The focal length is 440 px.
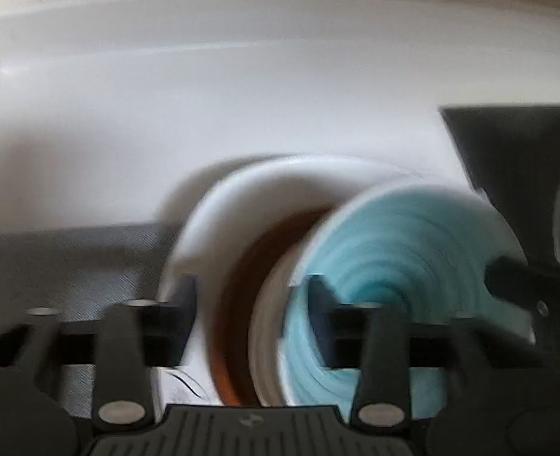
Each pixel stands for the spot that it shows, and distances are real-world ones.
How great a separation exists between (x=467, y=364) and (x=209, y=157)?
232 mm

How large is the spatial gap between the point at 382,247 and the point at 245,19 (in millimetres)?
210

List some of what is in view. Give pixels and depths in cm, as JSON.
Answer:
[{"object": "brown dish", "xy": [234, 315], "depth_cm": 21.6}]

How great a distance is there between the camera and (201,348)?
0.676ft

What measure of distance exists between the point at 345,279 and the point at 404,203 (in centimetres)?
4.0

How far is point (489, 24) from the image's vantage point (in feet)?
1.16

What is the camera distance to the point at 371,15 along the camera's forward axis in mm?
321

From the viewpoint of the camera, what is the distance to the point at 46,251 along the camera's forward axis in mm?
225

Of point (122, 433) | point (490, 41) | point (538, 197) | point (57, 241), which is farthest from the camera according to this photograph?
point (490, 41)

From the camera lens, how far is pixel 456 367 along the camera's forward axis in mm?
79

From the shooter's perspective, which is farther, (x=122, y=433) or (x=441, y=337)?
(x=441, y=337)

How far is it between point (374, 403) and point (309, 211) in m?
0.18

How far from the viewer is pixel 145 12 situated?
271 millimetres

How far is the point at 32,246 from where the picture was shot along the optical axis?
8.83 inches

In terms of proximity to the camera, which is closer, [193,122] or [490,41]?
[193,122]

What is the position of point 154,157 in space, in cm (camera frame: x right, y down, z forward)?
(-8.0, -4.5, 27.3)

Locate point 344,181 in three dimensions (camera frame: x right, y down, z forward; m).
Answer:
(0.037, -0.027, 0.254)

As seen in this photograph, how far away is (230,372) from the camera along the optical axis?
0.21 metres
